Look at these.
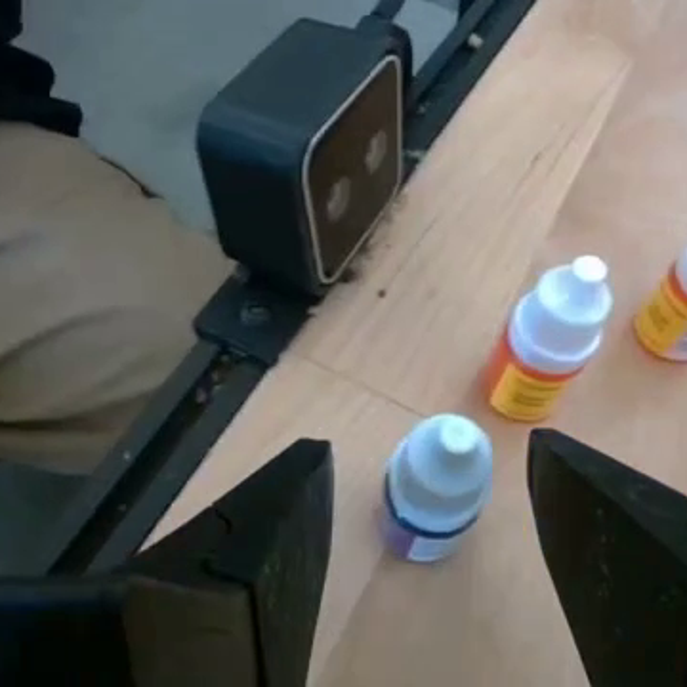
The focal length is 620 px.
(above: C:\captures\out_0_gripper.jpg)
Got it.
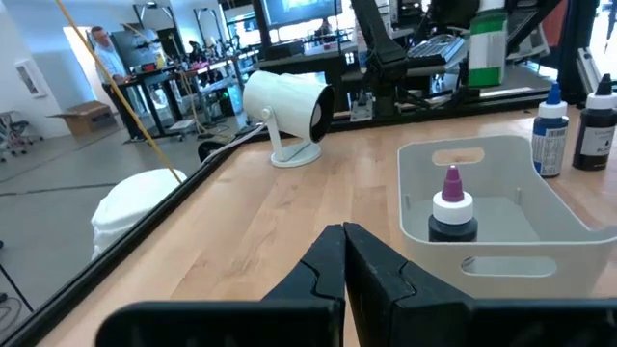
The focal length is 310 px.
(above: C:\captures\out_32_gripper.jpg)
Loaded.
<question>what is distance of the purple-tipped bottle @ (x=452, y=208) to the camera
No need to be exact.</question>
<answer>About 231 mm</answer>
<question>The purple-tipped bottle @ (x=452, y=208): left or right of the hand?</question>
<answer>Right</answer>
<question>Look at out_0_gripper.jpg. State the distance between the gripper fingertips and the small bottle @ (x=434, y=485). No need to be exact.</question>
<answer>About 6 mm</answer>
